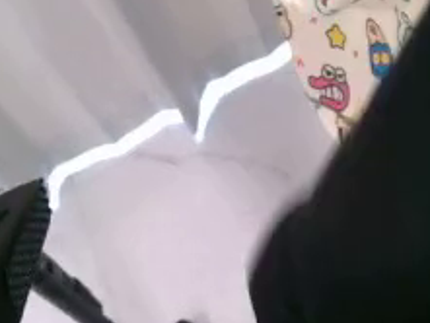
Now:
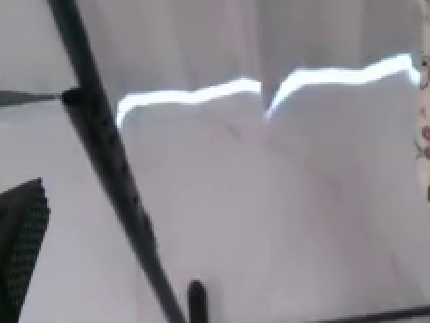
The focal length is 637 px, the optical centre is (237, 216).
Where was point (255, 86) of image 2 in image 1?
[176, 113]
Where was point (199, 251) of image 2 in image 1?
[175, 291]
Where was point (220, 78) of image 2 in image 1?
[139, 118]
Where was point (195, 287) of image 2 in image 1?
out of view
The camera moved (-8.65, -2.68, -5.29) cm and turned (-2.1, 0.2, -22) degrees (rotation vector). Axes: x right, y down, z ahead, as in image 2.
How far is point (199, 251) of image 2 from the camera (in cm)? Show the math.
Same point in image 1: (175, 291)
Lens distortion: small
Without the rotation = (175, 291) rotated by (2.1, -0.2, 22) degrees = (154, 239)
Parallax in x = 154 - 199 = -45 px
Pixels from centre = 154 - 237 = -83 px
Depth = (focal length * move right - pixels from centre * move ahead) / parallax = (637 * (-8.65) - (-83) * (-5.29)) / (-45) = (-5510.05 - 439.07) / (-45) = -5949.12 / (-45) = 132.2 cm
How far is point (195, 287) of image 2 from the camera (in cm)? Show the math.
Same point in image 1: out of view, so can't triangulate
Depth: about 124.9 cm
